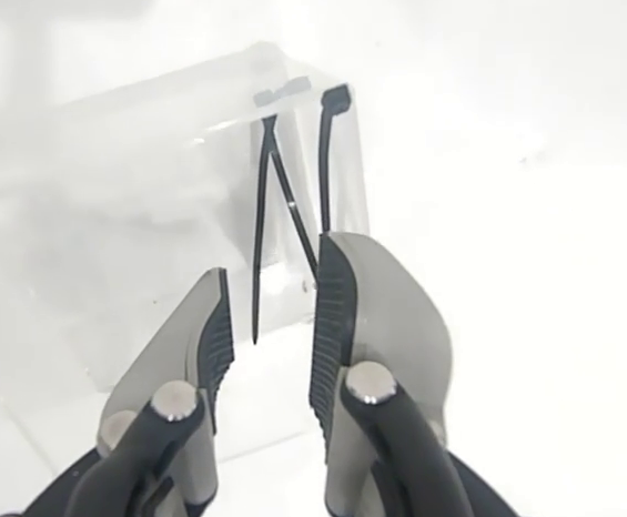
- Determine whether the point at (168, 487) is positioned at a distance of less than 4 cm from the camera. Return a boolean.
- False
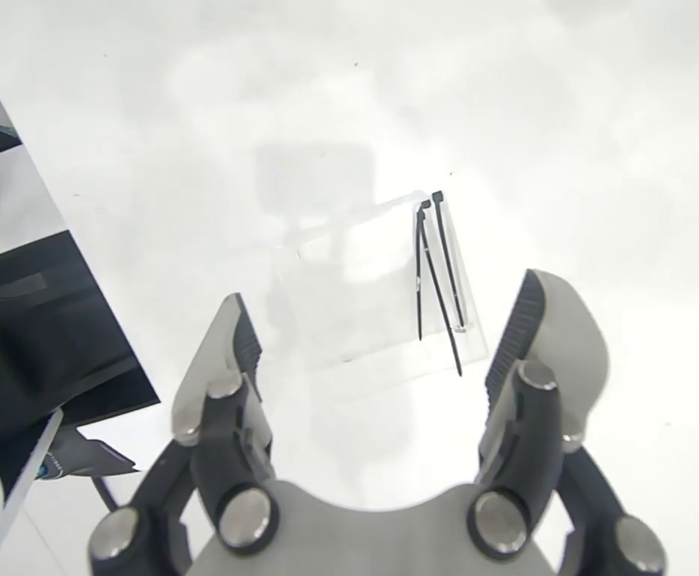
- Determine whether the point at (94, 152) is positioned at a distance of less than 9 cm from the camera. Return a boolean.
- False
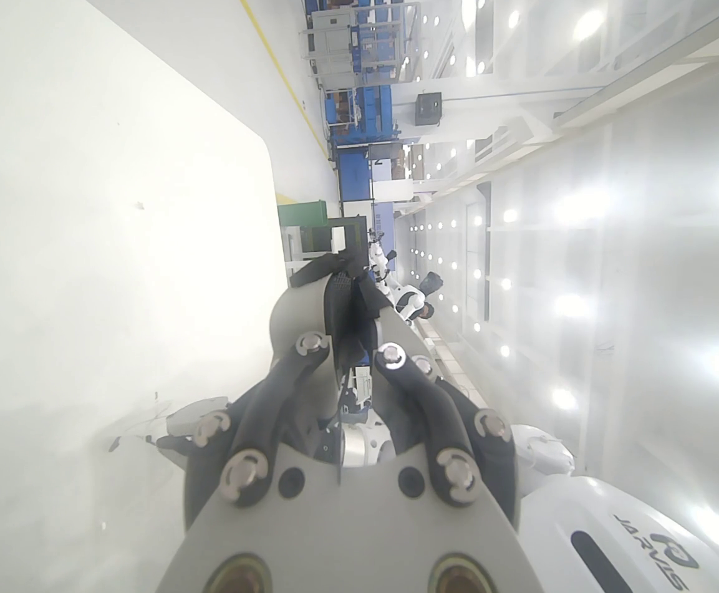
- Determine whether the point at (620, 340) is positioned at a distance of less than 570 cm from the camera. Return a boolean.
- True
